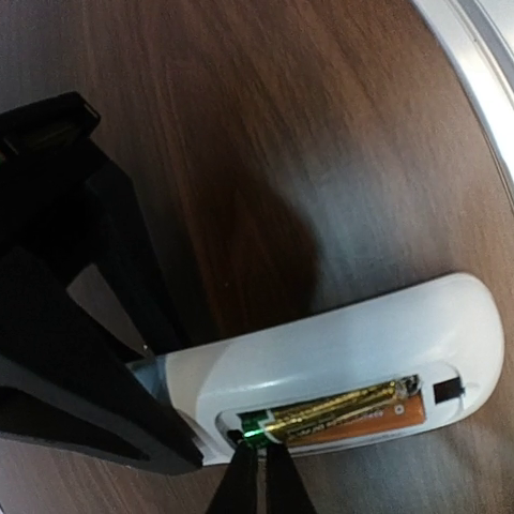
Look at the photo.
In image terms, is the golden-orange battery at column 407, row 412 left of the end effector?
No
